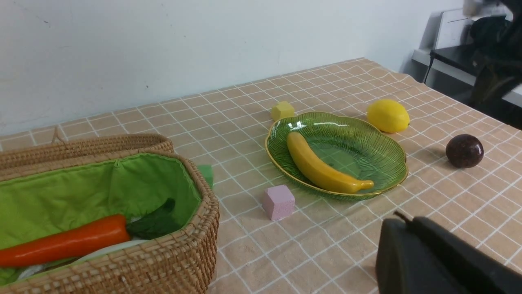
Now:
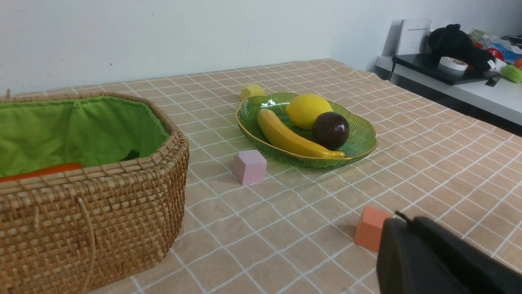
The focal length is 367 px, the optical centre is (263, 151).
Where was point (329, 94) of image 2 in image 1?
[361, 104]
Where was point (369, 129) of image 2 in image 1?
[400, 152]
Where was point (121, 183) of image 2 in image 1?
[158, 259]
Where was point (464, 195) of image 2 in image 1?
[495, 227]
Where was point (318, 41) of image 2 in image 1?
[351, 42]
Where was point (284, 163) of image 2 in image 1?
[313, 193]
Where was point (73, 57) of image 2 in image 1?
[112, 84]
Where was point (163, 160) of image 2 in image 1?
[195, 230]
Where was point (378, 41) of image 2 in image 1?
[415, 35]
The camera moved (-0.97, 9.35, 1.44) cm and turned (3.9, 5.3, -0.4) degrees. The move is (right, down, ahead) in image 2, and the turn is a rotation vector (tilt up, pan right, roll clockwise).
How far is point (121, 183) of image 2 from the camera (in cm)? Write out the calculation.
Same point in image 1: (158, 259)
Lens distortion: small
Corrected for the turn = (158, 259) rotated by (-3.9, -5.3, 0.4) degrees = (116, 290)
Shift in y = 290 − 183 = 107 px
Pixels from centre = 290 − 151 = 139 px
Depth = (focal length × move down − pixels from centre × move ahead) / shift = (367 × 9.35 − 139 × 1.44) / 107 = (3431.45 − 200.16) / 107 = 3231.29 / 107 = 30.2 cm
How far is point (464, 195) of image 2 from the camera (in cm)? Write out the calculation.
Same point in image 1: (495, 227)
Lens distortion: small
Corrected for the turn = (495, 227) rotated by (-3.9, -5.3, 0.4) degrees = (453, 250)
Shift in y = 250 − 195 = 55 px
Pixels from centre = 250 − 151 = 99 px
Depth = (focal length × move down − pixels from centre × move ahead) / shift = (367 × 9.35 − 99 × 1.44) / 55 = (3431.45 − 142.56) / 55 = 3288.89 / 55 = 59.8 cm
